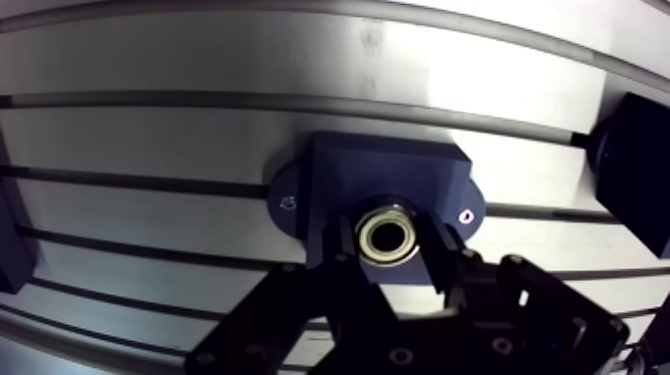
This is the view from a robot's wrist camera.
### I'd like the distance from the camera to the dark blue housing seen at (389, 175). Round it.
about 0.17 m

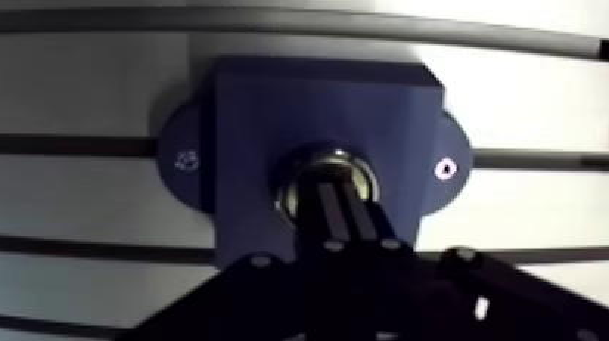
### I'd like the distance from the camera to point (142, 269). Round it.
about 0.24 m

